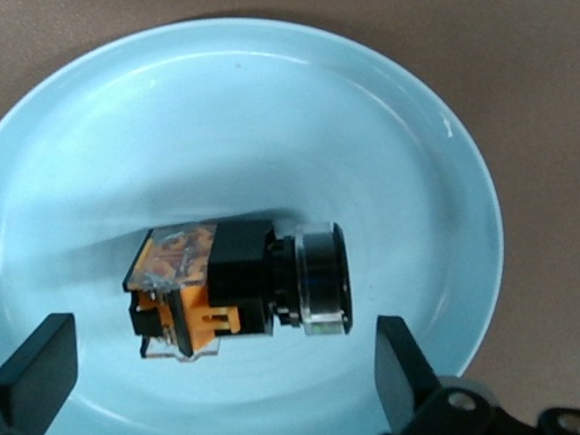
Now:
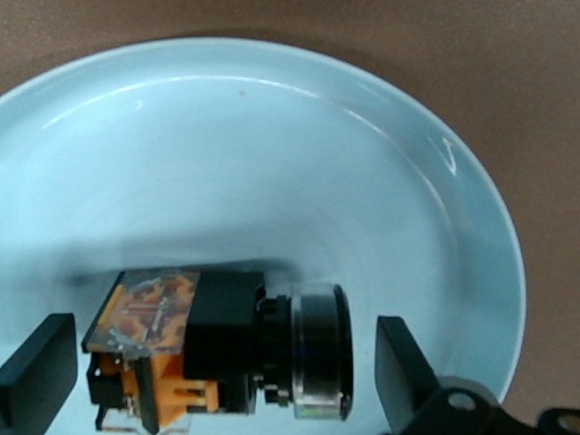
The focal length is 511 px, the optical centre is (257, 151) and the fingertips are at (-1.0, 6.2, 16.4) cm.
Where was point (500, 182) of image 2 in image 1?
[474, 125]
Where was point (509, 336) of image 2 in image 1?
[489, 259]
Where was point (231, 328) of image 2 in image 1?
[245, 263]
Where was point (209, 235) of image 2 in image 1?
[223, 191]
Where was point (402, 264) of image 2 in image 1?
[392, 203]
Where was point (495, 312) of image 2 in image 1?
[476, 239]
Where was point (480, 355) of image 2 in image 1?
[467, 279]
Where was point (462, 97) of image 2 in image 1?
[432, 51]
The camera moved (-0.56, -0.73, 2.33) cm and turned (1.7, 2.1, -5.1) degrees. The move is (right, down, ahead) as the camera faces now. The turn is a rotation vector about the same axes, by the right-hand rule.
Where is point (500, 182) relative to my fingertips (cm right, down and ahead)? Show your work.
In image 1: (474, 125)
Lens distortion: small
Corrected for the turn = (474, 125) rotated by (-1.7, -2.1, 5.1) degrees = (453, 159)
Disparity in x = 453 - 500 = -47 px
Pixels from centre = 453 - 257 = 196 px
Depth = (focal length * move right - pixels from centre * move ahead) / disparity = (511 * (-0.56) - 196 * 2.33) / (-47) = (-286.16 - 456.68) / (-47) = -742.84 / (-47) = 15.8 cm
Right of the camera = (x - centre x) * depth / focal length = (500 - 257) * 15.8 / 511 = 7.5 cm
Down from the camera = (y - centre y) * depth / focal length = (182 - 151) * 15.8 / 511 = 1.0 cm
Offset = (right, down, depth) - fingertips = (7.5, 1.0, 15.8) - (-1.0, 6.2, 16.4) = (8.5, -5.2, -0.6) cm
Between the fingers? no
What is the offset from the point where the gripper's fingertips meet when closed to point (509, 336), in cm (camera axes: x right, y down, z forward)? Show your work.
In image 1: (489, 259)
Lens distortion: small
Corrected for the turn = (489, 259) rotated by (-1.7, -2.1, 5.1) degrees = (457, 292)
Disparity in x = 457 - 509 = -52 px
Pixels from centre = 457 - 257 = 200 px
Depth = (focal length * move right - pixels from centre * move ahead) / disparity = (511 * (-0.56) - 200 * 2.33) / (-52) = (-286.16 - 466) / (-52) = -752.16 / (-52) = 14.5 cm
Right of the camera = (x - centre x) * depth / focal length = (509 - 257) * 14.5 / 511 = 7.2 cm
Down from the camera = (y - centre y) * depth / focal length = (336 - 151) * 14.5 / 511 = 5.2 cm
Offset = (right, down, depth) - fingertips = (7.2, 5.2, 14.5) - (-1.0, 6.2, 16.4) = (8.2, -1.0, -1.9) cm
Between the fingers? no
